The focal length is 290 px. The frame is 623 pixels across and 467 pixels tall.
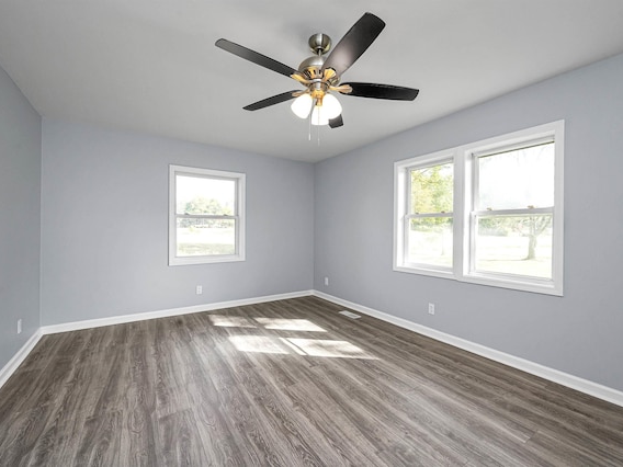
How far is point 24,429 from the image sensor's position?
1.95 meters

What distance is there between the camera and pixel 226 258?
4939 millimetres

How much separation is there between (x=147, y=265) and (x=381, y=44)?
3.98 m

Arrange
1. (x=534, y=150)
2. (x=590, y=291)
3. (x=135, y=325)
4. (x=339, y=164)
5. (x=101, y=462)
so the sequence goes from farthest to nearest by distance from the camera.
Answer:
(x=339, y=164) > (x=135, y=325) > (x=534, y=150) > (x=590, y=291) > (x=101, y=462)

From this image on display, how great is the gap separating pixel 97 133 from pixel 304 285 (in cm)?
390

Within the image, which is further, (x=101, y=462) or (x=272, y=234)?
(x=272, y=234)

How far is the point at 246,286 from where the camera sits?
5063 millimetres

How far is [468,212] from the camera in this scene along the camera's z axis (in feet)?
10.3

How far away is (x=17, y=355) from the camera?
287 centimetres

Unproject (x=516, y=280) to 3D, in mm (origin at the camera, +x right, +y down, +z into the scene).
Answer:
(2005, 456, 2774)

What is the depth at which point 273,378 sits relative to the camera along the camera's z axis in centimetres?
255

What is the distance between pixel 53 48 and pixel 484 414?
4058mm

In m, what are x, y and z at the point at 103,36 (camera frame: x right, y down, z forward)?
(-1.42, -1.35, 2.10)

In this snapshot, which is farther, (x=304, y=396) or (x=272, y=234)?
(x=272, y=234)

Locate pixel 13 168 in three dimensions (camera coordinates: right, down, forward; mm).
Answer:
(-2677, -589, 2806)

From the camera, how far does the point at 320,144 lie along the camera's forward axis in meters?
4.51

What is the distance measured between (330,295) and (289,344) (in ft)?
6.87

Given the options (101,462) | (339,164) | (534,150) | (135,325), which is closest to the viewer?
(101,462)

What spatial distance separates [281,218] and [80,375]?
3.46 metres

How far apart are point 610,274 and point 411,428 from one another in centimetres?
190

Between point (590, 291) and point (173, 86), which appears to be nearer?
point (590, 291)

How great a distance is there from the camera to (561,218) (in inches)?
93.5

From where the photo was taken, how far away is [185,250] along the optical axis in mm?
4631
